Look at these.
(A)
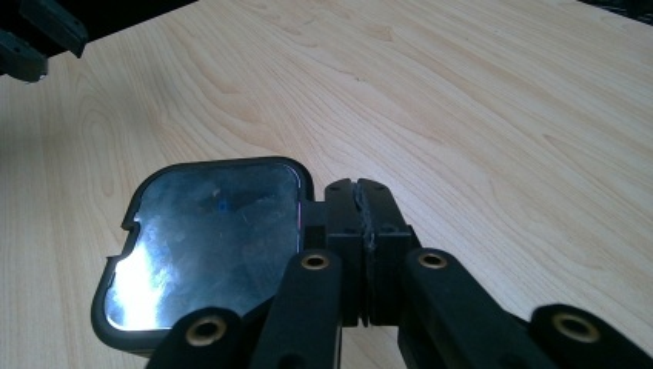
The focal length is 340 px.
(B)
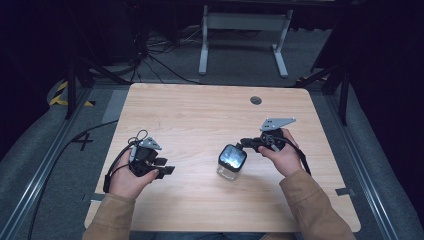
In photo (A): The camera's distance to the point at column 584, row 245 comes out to 0.192 metres.
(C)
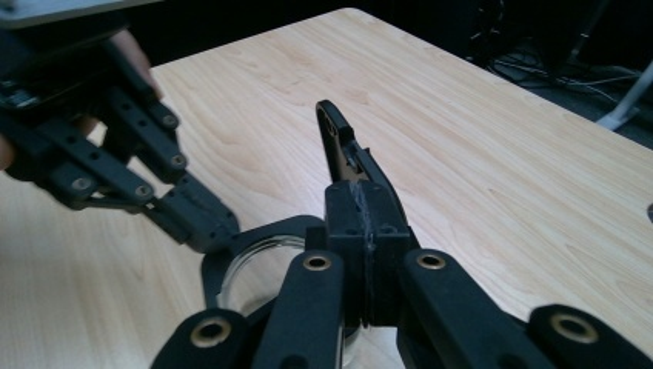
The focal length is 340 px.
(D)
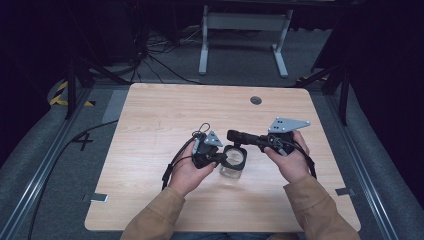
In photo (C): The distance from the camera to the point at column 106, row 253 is 0.273 metres.
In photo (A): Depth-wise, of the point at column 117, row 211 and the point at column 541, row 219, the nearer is the point at column 541, row 219.
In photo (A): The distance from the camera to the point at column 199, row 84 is 0.331 metres.
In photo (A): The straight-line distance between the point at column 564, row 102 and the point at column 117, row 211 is 0.352 metres.
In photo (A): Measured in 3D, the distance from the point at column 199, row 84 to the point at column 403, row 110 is 0.202 metres.
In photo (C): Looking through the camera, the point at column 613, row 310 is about 0.239 metres away.
